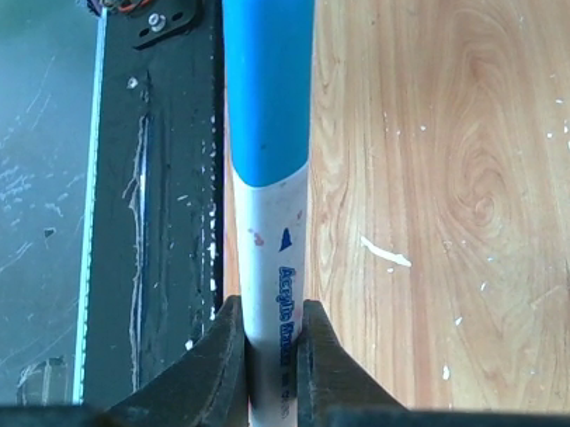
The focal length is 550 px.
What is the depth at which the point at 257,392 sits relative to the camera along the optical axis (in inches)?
4.79

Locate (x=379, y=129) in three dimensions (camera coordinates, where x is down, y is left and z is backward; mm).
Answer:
(-49, -56, -321)

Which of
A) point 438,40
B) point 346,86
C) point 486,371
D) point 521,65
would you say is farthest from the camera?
point 346,86

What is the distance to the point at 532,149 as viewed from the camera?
0.891 ft

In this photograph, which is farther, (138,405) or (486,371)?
(486,371)

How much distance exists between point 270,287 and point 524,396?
19.3 cm

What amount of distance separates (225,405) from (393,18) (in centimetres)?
30.6

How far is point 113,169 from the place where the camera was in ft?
1.42

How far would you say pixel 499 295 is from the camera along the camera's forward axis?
0.855 ft

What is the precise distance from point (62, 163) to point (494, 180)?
35.6 cm

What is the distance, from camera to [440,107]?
0.30 m

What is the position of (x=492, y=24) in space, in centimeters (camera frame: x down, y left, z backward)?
(-10.4, -11.4, -30.2)

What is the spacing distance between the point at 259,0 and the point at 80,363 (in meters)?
0.38

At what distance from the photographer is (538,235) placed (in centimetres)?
25.9

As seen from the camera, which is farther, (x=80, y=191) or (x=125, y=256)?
(x=80, y=191)

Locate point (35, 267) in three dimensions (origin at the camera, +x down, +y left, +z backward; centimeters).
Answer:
(4.5, 20.5, -45.3)

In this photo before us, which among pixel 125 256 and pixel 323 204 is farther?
pixel 125 256

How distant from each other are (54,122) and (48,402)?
0.24 m

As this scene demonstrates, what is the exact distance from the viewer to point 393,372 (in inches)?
10.90

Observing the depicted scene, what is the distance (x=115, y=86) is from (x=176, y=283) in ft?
0.61

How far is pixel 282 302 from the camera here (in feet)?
0.35

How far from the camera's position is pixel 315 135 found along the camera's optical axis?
34.5 cm

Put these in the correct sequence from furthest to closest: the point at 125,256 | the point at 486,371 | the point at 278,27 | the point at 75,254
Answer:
the point at 75,254, the point at 125,256, the point at 486,371, the point at 278,27
